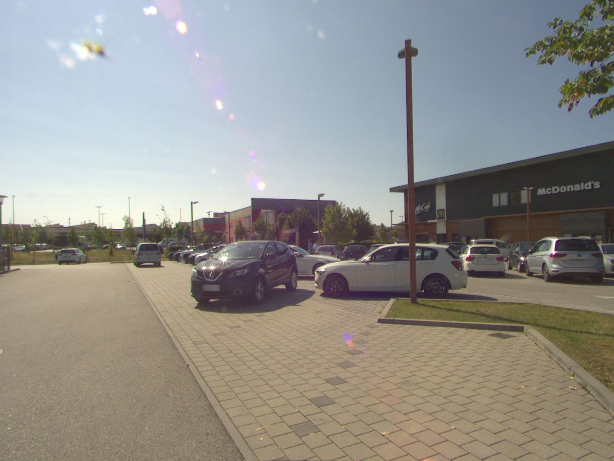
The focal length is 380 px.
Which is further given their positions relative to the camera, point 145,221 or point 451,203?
point 145,221

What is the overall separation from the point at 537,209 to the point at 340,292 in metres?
37.0

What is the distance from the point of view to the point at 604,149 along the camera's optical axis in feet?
107

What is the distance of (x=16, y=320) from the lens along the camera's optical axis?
738cm

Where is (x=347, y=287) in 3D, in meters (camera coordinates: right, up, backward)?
(1.17, -1.60, -10.86)

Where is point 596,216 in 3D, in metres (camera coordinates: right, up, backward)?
(25.41, 1.18, -33.72)

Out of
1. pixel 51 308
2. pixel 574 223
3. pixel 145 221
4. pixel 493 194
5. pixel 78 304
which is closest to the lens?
pixel 51 308

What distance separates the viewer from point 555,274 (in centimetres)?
1399

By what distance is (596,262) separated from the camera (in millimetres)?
13474

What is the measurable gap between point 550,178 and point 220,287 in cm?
4002

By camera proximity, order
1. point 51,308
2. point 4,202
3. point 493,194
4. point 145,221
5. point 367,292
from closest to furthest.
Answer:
point 51,308 < point 367,292 < point 4,202 < point 493,194 < point 145,221

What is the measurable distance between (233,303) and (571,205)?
1509 inches

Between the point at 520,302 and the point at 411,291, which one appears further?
the point at 411,291

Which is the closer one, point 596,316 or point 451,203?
point 596,316

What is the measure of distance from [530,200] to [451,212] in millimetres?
16243

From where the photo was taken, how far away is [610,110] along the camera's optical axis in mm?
3635

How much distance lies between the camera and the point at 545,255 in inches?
581

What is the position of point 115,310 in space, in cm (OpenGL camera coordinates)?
(-446, -178, -861)

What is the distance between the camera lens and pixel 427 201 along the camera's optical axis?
5281 centimetres

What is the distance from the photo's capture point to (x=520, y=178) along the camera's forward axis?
135 ft

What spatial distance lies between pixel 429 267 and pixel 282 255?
14.3ft

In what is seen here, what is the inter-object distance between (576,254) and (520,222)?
30.4 meters

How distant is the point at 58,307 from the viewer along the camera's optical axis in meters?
8.85
